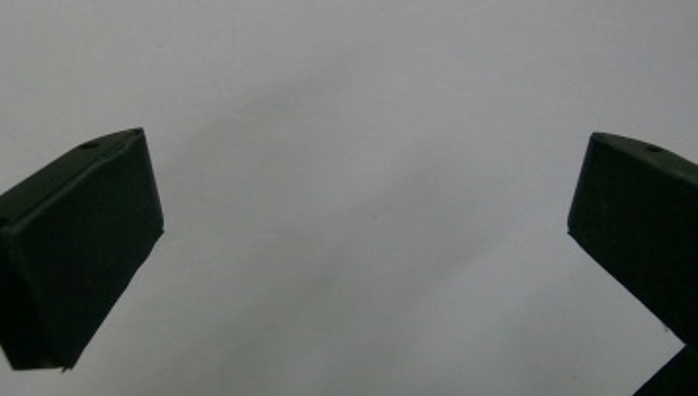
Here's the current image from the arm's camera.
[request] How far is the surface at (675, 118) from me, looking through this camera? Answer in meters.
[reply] around 0.194 m
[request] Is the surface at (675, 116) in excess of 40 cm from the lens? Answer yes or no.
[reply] no
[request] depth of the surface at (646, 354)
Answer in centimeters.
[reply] around 15.3 cm
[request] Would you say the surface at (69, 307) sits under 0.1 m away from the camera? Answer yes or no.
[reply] yes
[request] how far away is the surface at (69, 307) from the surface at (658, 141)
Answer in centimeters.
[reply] around 22.3 cm
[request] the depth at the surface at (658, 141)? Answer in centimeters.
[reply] around 18.9 cm
